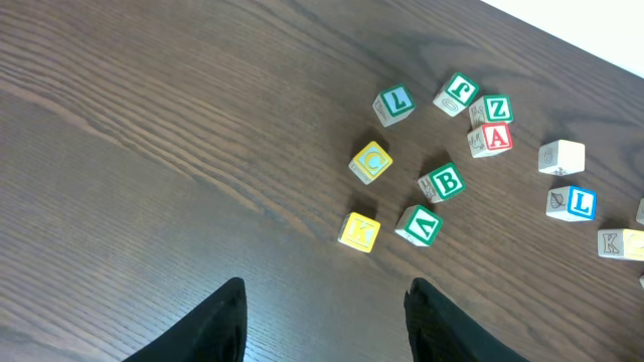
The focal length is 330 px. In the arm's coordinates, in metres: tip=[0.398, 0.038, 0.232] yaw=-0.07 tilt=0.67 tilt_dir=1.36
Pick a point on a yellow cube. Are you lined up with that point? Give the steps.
Yellow cube: at (360, 227)
Spot straight below the gripper: (296, 262)
Gap right in the picture ≈ 0.059 m
Gap up in the picture ≈ 0.033 m
Picture right, in the arm's axes = (cos(yaw), sin(yaw)) = (cos(-0.07), sin(-0.07)) = (0.998, -0.070)
Picture up, in the arm's axes = (-sin(yaw), cos(yaw)) = (0.070, 0.998)
Move = gap right · picture right + gap up · picture up = 0.059 · (0.998, -0.070) + 0.033 · (0.070, 0.998) = (0.061, 0.029) m
New position = tip + move = (0.398, 0.038) + (0.061, 0.029) = (0.459, 0.067) m
Distance to move = √(0.061² + 0.029²) = 0.068 m
Lined up (within 0.02 m)? 0.068 ≥ 0.02, so no
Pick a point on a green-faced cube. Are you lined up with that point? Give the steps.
Green-faced cube: at (394, 105)
Spot straight below the gripper: (296, 262)
Gap right in the picture ≈ 0.094 m
Gap up in the picture ≈ 0.158 m
Picture right, in the arm's axes = (cos(yaw), sin(yaw)) = (cos(-0.07), sin(-0.07)) = (0.998, -0.070)
Picture up, in the arm's axes = (-sin(yaw), cos(yaw)) = (0.070, 0.998)
Move = gap right · picture right + gap up · picture up = 0.094 · (0.998, -0.070) + 0.158 · (0.070, 0.998) = (0.105, 0.151) m
New position = tip + move = (0.398, 0.038) + (0.105, 0.151) = (0.503, 0.189) m
Distance to move = √(0.105² + 0.151²) = 0.184 m
Lined up (within 0.02 m)? 0.184 ≥ 0.02, so no
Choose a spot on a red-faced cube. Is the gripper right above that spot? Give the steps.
Red-faced cube: at (488, 139)
Spot straight below the gripper: (296, 262)
Gap right in the picture ≈ 0.194 m
Gap up in the picture ≈ 0.127 m
Picture right, in the arm's axes = (cos(yaw), sin(yaw)) = (cos(-0.07), sin(-0.07)) = (0.998, -0.070)
Picture up, in the arm's axes = (-sin(yaw), cos(yaw)) = (0.070, 0.998)
Move = gap right · picture right + gap up · picture up = 0.194 · (0.998, -0.070) + 0.127 · (0.070, 0.998) = (0.203, 0.113) m
New position = tip + move = (0.398, 0.038) + (0.203, 0.113) = (0.601, 0.151) m
Distance to move = √(0.203² + 0.113²) = 0.232 m
Lined up (within 0.02 m)? 0.232 ≥ 0.02, so no
